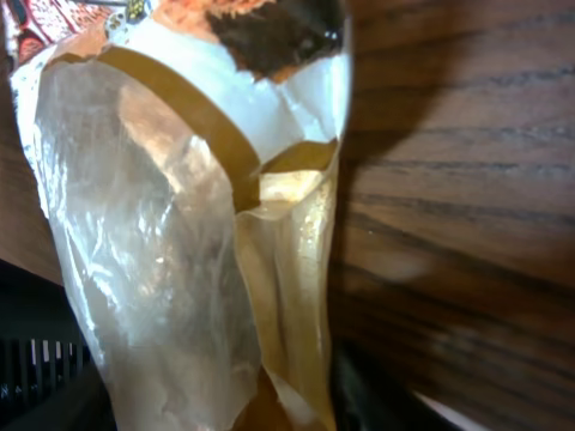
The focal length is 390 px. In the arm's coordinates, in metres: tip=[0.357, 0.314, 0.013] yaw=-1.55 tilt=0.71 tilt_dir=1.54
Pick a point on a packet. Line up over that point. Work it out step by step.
Packet: at (181, 103)
Spot straight below the gripper: (244, 356)
Offset right in the image ≈ -0.018 m
Offset up in the image ≈ 0.058 m
Image right, in the arm's axes = (cos(yaw), sin(yaw)) = (cos(-1.55), sin(-1.55)) = (0.021, -1.000)
Image up, in the arm's axes = (-sin(yaw), cos(yaw)) = (1.000, 0.021)
Move = offset right × image right + offset up × image up = -0.018 × (0.021, -1.000) + 0.058 × (1.000, 0.021) = (0.058, 0.019) m
Target = tip + move = (0.357, 0.314) + (0.058, 0.019) = (0.415, 0.333) m
Distance to move = √(0.058² + 0.019²) = 0.061 m
Lined up to begin with (within 0.02 m)? 0.061 ≥ 0.02, so no
